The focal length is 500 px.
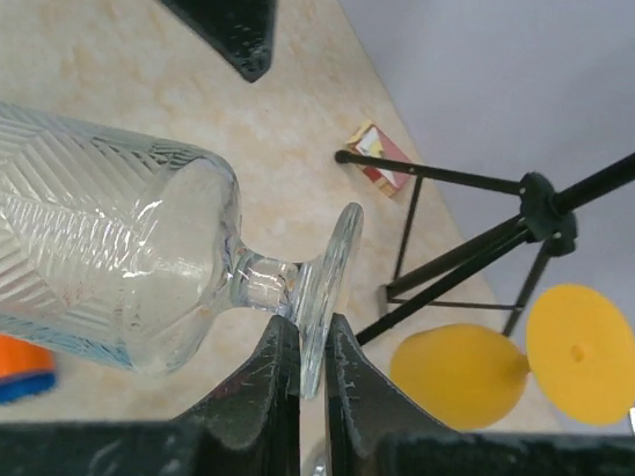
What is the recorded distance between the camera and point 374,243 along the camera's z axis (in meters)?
0.668

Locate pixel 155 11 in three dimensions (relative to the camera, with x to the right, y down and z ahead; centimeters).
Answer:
(-20.5, -28.7, 64.5)

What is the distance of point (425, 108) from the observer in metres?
0.756

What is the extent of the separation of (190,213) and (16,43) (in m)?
0.541

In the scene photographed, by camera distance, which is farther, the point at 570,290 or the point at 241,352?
the point at 241,352

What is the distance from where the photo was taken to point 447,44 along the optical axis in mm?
702

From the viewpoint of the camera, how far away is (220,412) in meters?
0.077

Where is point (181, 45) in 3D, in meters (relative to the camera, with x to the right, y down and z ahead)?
(-0.172, -0.243, 0.643)

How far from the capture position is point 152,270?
11.9 cm

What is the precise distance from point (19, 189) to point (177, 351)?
0.055m

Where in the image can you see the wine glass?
[65, 236]

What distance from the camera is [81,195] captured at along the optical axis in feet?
0.402

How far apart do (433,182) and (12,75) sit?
0.559 meters

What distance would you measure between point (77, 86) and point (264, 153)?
0.222 m

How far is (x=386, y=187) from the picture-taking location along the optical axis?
0.709m

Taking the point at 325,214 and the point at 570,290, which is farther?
the point at 325,214

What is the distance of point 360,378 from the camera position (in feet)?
0.310

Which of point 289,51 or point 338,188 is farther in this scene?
point 289,51
